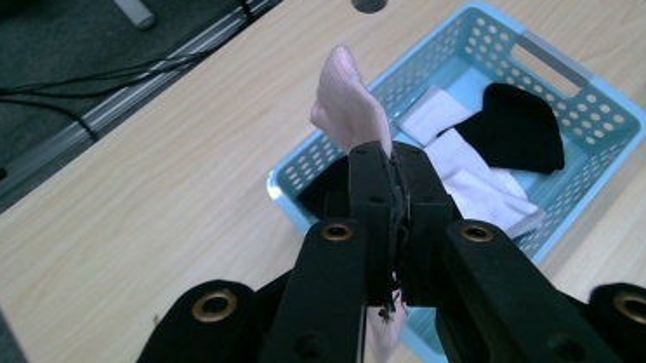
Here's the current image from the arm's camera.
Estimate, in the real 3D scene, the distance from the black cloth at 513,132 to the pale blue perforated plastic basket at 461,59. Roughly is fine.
About 5 inches
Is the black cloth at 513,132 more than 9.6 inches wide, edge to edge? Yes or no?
No
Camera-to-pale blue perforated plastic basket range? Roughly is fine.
About 18 inches
